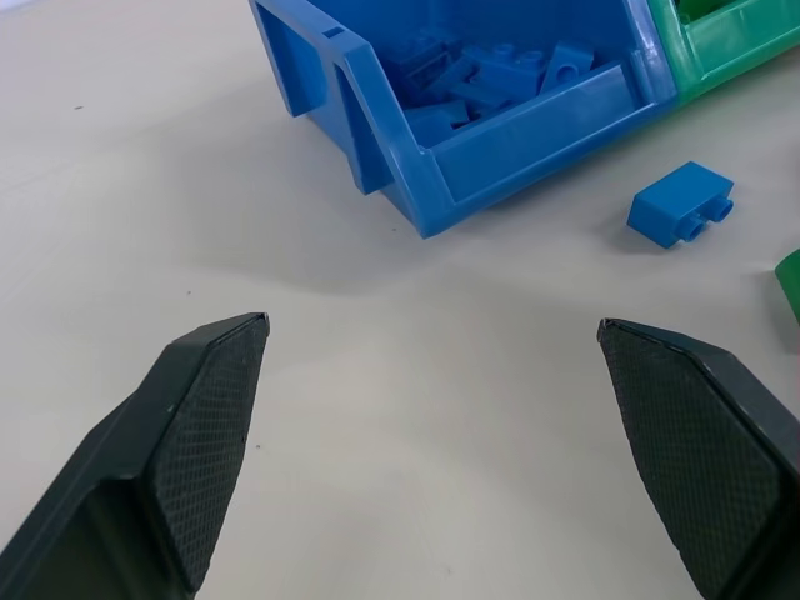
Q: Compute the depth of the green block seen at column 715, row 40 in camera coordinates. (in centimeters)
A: I'd estimate 19.3 centimeters.
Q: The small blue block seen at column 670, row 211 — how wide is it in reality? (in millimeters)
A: My estimate is 25 millimeters.
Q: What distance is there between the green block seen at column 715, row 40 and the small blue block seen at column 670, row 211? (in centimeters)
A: Around 7.9 centimeters.
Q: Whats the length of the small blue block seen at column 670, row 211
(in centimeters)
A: Best guess, 3.6 centimeters.
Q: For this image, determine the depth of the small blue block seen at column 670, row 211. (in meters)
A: It's about 0.175 meters away.
